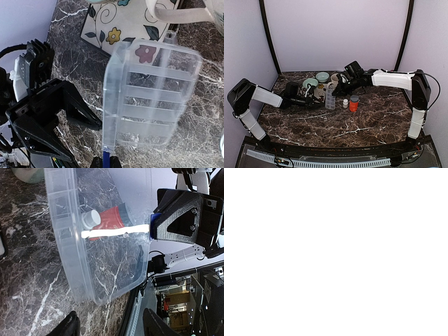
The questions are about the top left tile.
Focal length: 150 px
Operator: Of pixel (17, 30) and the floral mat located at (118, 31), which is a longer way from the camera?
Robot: pixel (17, 30)
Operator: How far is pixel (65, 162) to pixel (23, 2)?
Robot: 60 cm
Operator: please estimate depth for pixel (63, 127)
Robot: 42 cm
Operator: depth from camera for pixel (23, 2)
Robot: 44 cm
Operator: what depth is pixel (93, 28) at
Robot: 31 cm
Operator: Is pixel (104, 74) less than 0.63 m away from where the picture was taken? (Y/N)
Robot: Y
